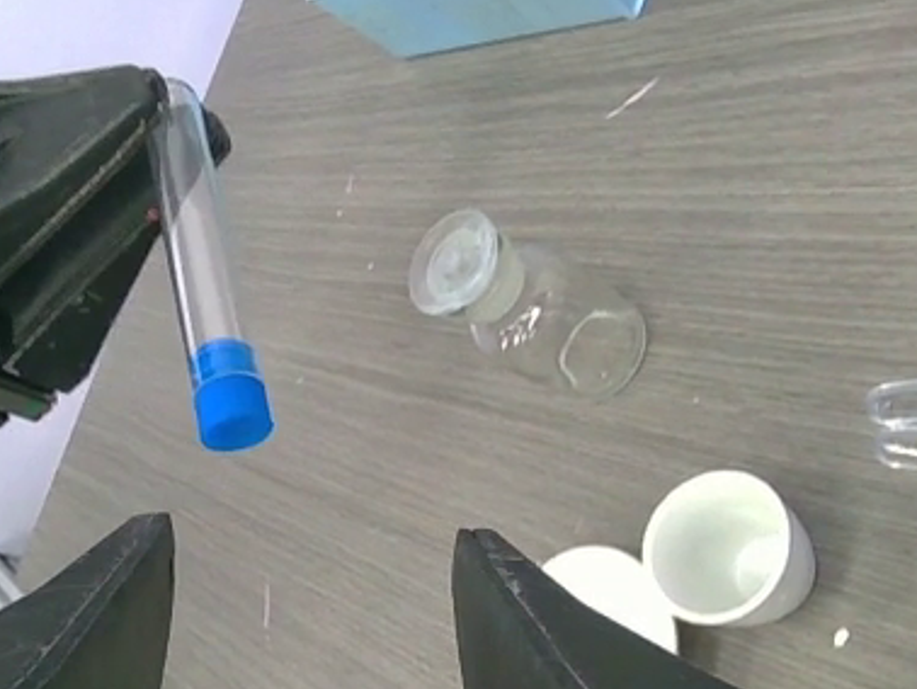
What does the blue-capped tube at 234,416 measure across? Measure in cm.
1.1 cm
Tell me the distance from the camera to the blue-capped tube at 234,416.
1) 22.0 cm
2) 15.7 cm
2) 15.7 cm
